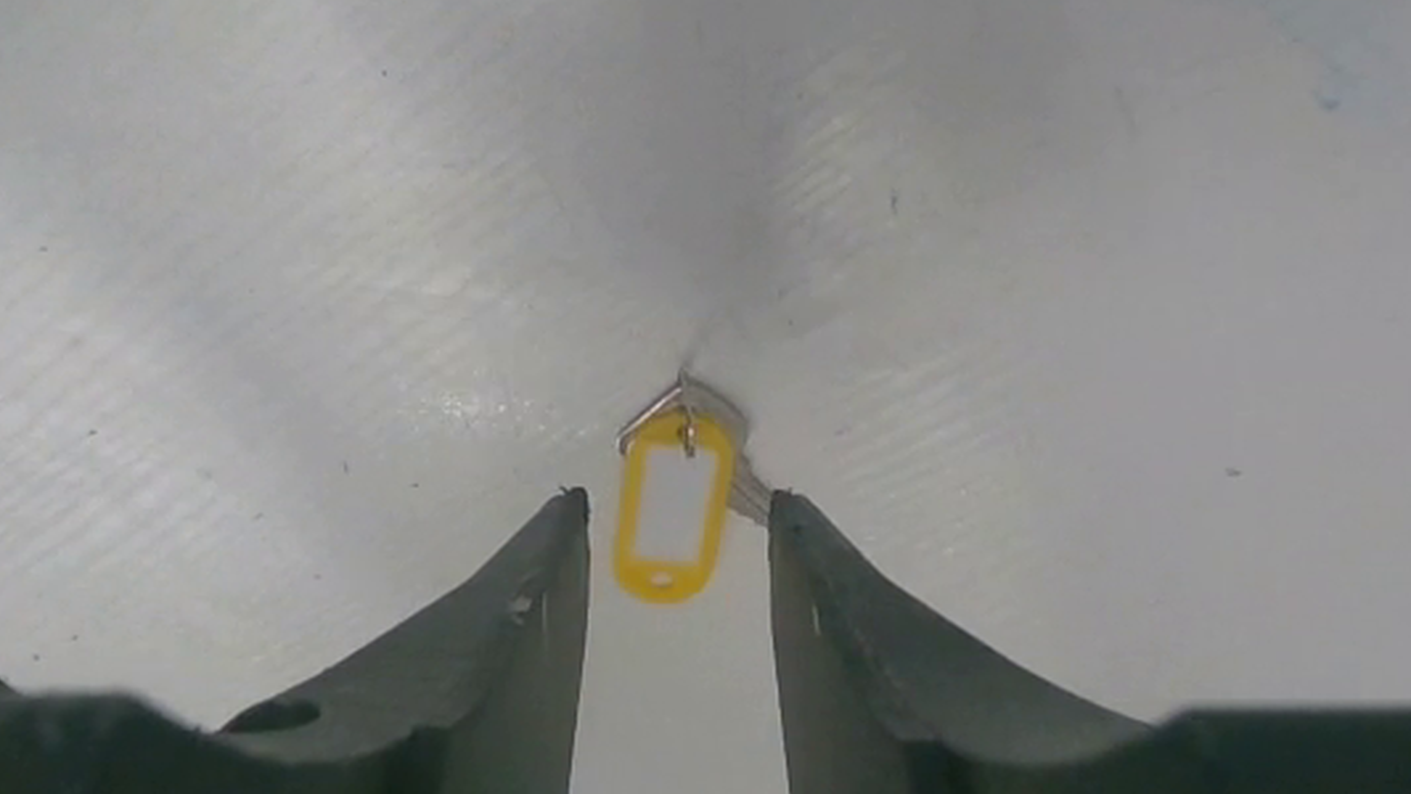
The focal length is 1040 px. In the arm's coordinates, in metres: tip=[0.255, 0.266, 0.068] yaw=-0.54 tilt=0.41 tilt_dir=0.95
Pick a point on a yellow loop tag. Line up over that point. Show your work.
Yellow loop tag: pixel (673, 501)
Spot straight below the gripper: (669, 349)
Error right in the image ≈ 0.001 m
Error up in the image ≈ -0.034 m
Image right, in the arm's axes = (cos(yaw), sin(yaw)) = (cos(-0.54), sin(-0.54)) = (0.858, -0.514)
Image up, in the arm's axes = (-sin(yaw), cos(yaw)) = (0.514, 0.858)
Move = error right · image right + error up · image up = 0.001 · (0.858, -0.514) + (-0.034) · (0.514, 0.858) = (-0.017, -0.030) m
Goal = tip + move = (0.255, 0.266) + (-0.017, -0.030) = (0.238, 0.236) m
Distance to move = √((-0.017)² + (-0.030)²) = 0.034 m
Lined up before the move (within 0.02 m)? 0.034 ≥ 0.02, so no
